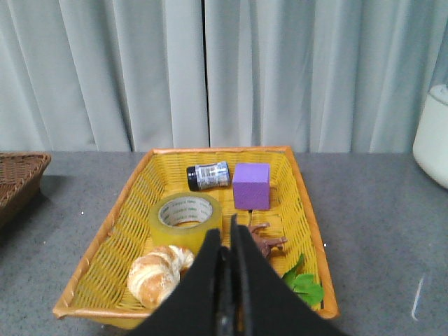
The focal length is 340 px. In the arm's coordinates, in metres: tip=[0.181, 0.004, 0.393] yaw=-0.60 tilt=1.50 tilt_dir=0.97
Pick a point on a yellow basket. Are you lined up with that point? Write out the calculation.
Yellow basket: at (308, 232)
Going straight down, the gripper lands: below the image
Gap right in the image ≈ 0.099 m
Gap up in the image ≈ 0.291 m
Image right, in the arm's axes = (cos(yaw), sin(yaw)) = (cos(-0.60), sin(-0.60)) = (0.825, -0.565)
Image up, in the arm's axes = (-sin(yaw), cos(yaw)) = (0.565, 0.825)
Move = gap right × image right + gap up × image up = 0.099 × (0.825, -0.565) + 0.291 × (0.565, 0.825) = (0.246, 0.184) m
Target = tip + move = (0.181, 0.004) + (0.246, 0.184) = (0.427, 0.188) m
Length of the move = √(0.246² + 0.184²) = 0.307 m
Lined up (within 0.02 m)? 0.307 ≥ 0.02, so no
